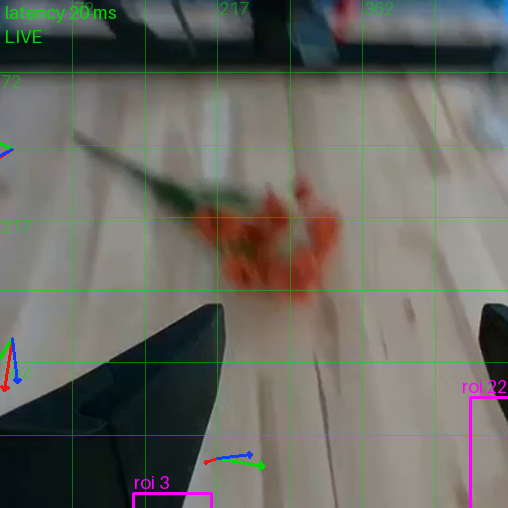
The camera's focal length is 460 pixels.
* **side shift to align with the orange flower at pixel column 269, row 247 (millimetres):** left by 51
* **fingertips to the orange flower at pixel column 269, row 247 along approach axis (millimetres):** 251
